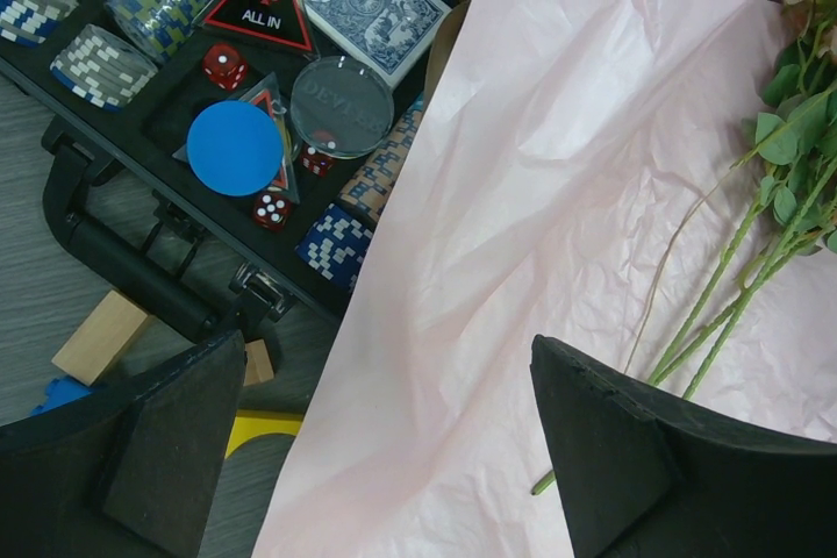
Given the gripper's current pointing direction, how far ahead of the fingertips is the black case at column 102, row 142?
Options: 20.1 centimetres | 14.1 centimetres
14.1 centimetres
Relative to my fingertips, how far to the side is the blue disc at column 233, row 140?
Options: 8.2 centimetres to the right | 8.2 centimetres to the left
8.2 centimetres to the left
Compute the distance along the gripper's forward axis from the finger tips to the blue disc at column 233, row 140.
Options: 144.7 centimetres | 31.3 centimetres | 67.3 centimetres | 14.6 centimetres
14.6 centimetres
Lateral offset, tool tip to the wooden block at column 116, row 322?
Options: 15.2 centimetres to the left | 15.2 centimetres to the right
15.2 centimetres to the left
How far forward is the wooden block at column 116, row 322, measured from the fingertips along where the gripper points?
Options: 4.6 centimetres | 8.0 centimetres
8.0 centimetres
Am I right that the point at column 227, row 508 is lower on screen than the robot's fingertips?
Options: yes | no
yes
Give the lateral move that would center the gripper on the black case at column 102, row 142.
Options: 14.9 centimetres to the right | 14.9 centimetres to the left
14.9 centimetres to the left
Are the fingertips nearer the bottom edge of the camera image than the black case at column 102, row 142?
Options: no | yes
yes
